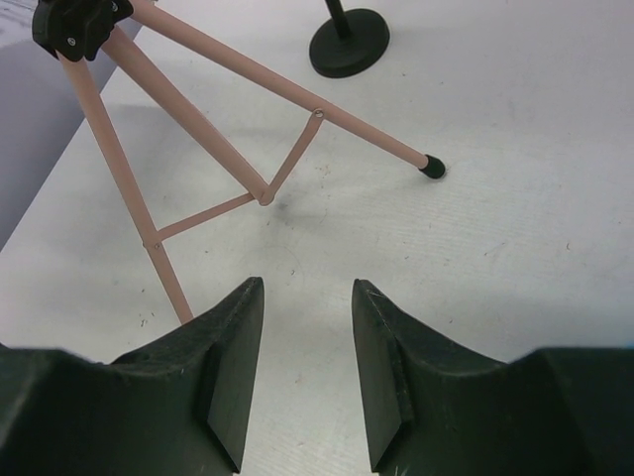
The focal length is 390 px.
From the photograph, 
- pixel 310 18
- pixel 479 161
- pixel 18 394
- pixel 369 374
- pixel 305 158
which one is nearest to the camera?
pixel 18 394

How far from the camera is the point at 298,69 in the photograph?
544 mm

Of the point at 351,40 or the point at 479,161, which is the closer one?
the point at 479,161

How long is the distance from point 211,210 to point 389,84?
10.45 inches

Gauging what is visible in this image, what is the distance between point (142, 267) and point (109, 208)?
0.136 metres

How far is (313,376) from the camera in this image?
365 mm

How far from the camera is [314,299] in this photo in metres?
0.396

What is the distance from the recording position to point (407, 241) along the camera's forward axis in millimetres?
385

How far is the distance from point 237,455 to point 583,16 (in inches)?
20.73

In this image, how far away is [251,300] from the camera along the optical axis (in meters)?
0.117

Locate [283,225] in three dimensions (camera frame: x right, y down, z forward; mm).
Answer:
(-36, -13, 447)

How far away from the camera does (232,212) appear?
1.584ft

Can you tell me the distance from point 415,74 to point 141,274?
0.421 metres

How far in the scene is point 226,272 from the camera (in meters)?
0.450

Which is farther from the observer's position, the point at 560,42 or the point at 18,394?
the point at 560,42

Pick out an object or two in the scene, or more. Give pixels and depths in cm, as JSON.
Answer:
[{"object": "tripod legs", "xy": [197, 119], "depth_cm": 31.8}]

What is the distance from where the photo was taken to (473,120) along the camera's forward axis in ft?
1.352

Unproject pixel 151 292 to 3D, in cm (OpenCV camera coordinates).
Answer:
(-20.2, 6.8, 47.9)
